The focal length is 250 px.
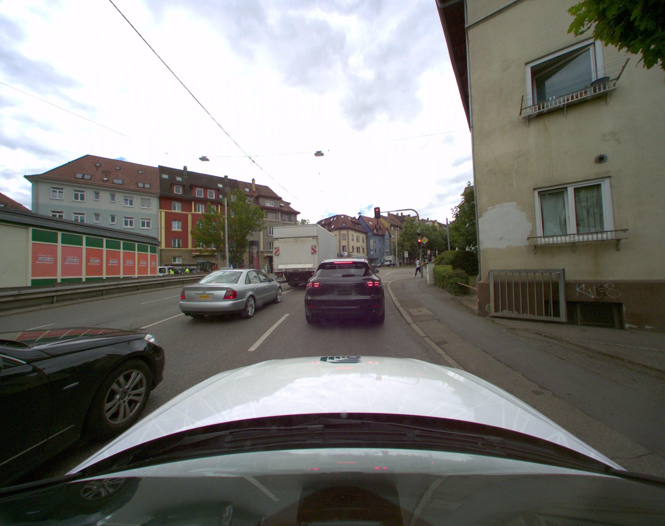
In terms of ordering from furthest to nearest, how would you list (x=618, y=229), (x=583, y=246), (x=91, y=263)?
1. (x=91, y=263)
2. (x=583, y=246)
3. (x=618, y=229)

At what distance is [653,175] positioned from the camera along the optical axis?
15.6 feet

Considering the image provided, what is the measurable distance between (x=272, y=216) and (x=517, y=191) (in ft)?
174

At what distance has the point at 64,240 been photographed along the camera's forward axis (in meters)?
12.3

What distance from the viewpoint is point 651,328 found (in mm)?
4660

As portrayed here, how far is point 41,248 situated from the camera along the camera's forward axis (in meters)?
11.3

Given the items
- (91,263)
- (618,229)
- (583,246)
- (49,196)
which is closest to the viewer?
(618,229)

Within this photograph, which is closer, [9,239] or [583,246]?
[583,246]

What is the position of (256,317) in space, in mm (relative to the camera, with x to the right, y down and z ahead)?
(-2292, 1552, 7062)

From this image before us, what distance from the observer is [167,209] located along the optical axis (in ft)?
143

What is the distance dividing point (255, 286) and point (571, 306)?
7.88 metres

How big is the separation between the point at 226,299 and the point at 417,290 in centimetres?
800

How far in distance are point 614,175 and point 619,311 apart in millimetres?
2700

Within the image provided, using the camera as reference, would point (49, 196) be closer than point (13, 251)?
No

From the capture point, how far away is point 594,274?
519 cm

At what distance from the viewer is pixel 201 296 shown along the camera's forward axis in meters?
6.36

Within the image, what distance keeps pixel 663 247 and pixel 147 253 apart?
77.7 ft

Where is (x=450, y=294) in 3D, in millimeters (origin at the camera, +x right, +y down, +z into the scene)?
(4147, 1200, 9095)

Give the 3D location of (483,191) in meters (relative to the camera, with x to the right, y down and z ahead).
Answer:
(3.74, -1.76, 6.35)

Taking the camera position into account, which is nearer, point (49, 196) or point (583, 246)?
point (583, 246)

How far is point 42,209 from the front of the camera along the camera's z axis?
34750 millimetres

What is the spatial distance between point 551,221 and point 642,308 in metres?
2.23

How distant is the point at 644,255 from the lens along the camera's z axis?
15.7 ft
